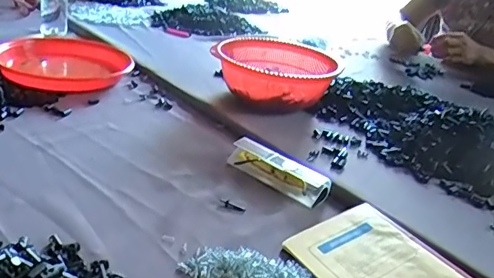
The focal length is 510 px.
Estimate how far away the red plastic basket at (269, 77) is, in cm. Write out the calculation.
Edges: (210, 51), (344, 69)
Physical size ≈ 25.8 cm
Size in the image = sqrt((344 - 210)^2 + (69 - 51)^2) = 135 px
Distance = focal length * physical size / size in the image = 510 * 25.8 / 135 = 97.5 cm
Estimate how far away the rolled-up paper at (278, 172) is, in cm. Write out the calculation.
Edges: (233, 150), (327, 197)
Physical size ≈ 14.9 cm
Size in the image = sqrt((327 - 233)^2 + (197 - 150)^2) = 105 px
Distance = focal length * physical size / size in the image = 510 * 14.9 / 105 = 72.4 cm
